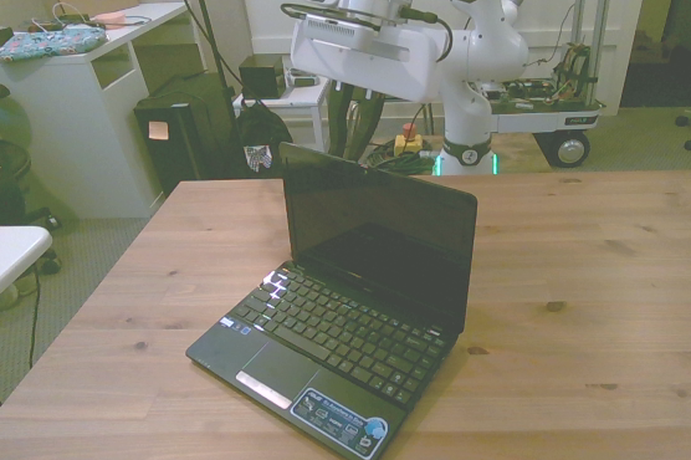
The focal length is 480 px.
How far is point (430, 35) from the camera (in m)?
0.517
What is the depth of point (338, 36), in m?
0.573
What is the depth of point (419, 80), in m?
0.529
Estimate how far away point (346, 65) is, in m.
0.572
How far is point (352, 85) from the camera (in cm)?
60.2
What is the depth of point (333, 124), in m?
0.605
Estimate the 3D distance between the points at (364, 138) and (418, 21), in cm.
14.6
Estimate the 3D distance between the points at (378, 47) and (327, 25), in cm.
7.5
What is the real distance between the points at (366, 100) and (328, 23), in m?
0.100
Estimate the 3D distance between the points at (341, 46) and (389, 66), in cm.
7.1
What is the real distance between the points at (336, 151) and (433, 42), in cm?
18.6
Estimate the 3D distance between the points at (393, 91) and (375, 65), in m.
0.037
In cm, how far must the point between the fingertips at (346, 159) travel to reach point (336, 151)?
1.7
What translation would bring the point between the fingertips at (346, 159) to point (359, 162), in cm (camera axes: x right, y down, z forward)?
1.9, 0.5, -1.3
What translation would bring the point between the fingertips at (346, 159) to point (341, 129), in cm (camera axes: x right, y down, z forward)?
-0.6, -3.7, -0.5
